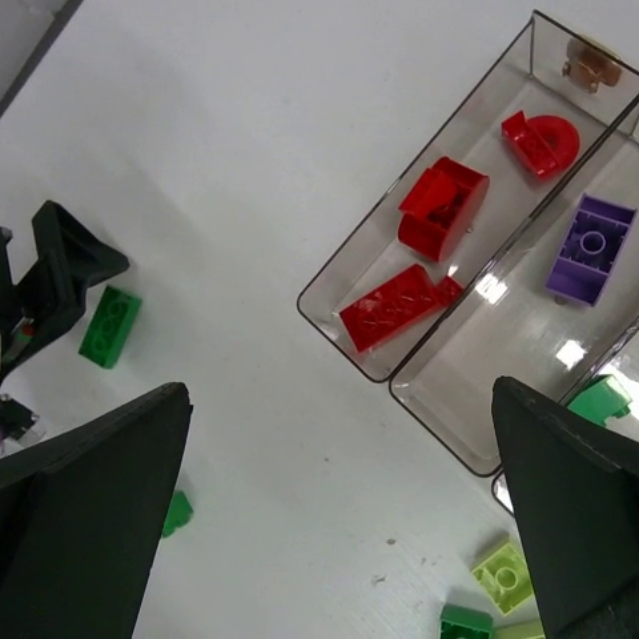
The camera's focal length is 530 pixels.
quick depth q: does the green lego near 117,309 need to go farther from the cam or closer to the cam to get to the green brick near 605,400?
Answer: Closer
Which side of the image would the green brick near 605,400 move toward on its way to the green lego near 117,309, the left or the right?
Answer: Left
